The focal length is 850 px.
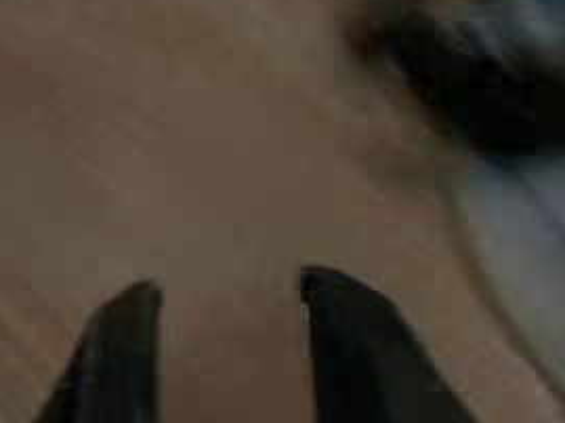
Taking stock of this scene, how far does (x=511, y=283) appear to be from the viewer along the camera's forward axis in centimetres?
19.4

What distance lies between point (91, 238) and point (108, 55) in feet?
0.224

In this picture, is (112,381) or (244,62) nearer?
(112,381)

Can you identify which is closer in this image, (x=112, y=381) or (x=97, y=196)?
(x=112, y=381)

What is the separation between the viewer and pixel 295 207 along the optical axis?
209mm

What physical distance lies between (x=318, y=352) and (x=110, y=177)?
12.2 centimetres

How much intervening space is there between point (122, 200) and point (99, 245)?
15mm

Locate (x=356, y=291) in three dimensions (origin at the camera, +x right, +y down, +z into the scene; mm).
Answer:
(8, 9, 101)

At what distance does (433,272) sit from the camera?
197mm

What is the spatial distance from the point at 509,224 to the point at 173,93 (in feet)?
0.311

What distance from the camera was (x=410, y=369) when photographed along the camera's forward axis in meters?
0.086

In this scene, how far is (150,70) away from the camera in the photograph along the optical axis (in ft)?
0.786

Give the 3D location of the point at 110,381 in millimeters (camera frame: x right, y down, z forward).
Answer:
(-17, 17, 81)

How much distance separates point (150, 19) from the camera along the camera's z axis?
25.4 centimetres

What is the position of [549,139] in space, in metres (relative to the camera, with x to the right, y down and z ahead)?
(0.060, -0.017, 0.202)

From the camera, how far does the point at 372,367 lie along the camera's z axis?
0.285 ft

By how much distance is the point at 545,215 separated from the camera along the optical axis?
0.657 ft

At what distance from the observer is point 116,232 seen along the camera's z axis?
0.201 meters

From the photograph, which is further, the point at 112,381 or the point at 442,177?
the point at 442,177

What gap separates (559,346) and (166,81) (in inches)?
4.81

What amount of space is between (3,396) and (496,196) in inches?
4.73
